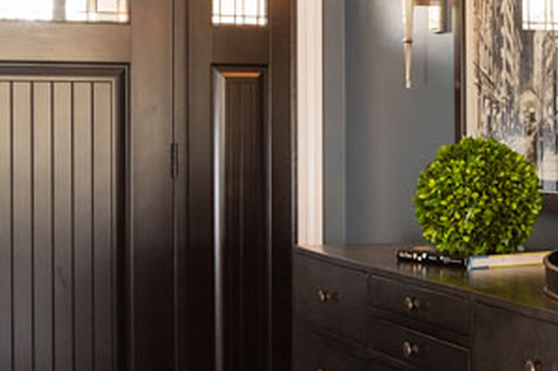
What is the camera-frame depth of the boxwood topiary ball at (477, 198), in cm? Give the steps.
Edges: (414, 197), (542, 198)
Real size across the line of sight ≈ 29.0 cm
Size in the image = sqrt((542 - 414)^2 + (198 - 197)^2) = 128 px
Focal length ≈ 1370 px
Distance from the camera = focal length * real size / size in the image = 1370 * 29.0 / 128 = 310.4 cm
